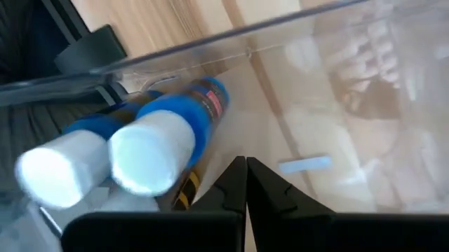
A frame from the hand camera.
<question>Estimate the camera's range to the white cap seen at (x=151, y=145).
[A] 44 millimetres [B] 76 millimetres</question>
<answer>B</answer>
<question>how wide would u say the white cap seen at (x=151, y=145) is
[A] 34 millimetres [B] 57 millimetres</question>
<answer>A</answer>
